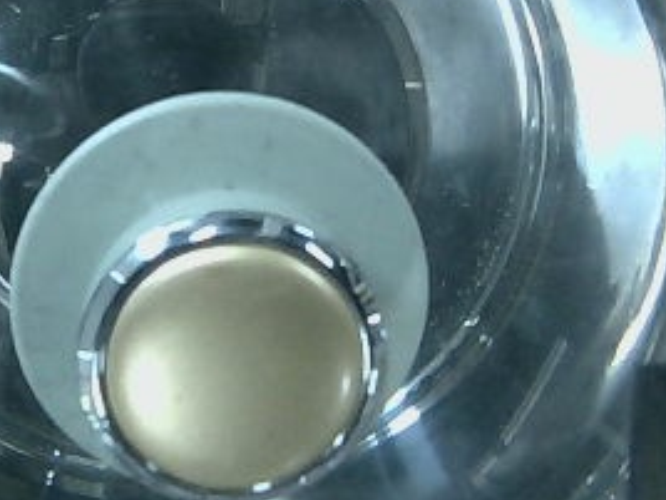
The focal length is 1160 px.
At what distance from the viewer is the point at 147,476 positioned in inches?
6.71

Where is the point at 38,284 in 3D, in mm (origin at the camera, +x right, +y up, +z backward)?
(-46, -6, -181)

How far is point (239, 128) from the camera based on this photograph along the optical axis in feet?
0.58

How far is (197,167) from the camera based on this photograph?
0.17m

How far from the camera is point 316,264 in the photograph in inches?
6.50

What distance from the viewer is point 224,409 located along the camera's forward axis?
0.17m

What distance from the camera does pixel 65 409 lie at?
0.611ft

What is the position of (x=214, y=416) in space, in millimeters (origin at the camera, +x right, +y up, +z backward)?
(-17, -23, -167)

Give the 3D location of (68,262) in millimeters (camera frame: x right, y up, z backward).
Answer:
(-41, -2, -178)

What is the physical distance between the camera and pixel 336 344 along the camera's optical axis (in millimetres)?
167

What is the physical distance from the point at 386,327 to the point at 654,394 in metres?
0.05

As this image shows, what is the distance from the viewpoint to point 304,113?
183mm

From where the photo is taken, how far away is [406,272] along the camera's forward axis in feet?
0.61
